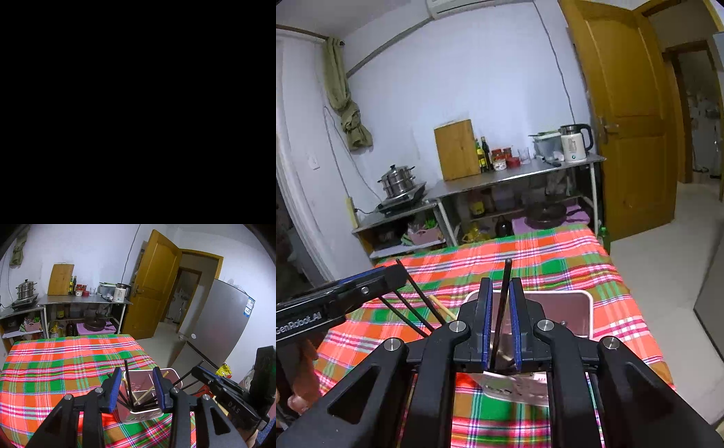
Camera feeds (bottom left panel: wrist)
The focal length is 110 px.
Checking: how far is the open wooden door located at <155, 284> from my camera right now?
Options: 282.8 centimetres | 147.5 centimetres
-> 147.5 centimetres
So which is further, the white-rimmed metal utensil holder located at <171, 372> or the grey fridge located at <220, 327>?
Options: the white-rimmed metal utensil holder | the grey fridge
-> the grey fridge
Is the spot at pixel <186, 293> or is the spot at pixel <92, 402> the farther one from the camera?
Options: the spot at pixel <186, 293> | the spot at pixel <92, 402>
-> the spot at pixel <186, 293>
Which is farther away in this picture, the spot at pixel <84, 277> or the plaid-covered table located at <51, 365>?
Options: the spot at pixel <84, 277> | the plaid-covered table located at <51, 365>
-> the spot at pixel <84, 277>
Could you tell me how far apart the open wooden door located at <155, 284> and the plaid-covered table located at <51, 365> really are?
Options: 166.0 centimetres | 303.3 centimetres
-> 166.0 centimetres
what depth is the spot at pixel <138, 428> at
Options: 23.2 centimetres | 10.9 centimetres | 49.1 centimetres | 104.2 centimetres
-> 23.2 centimetres
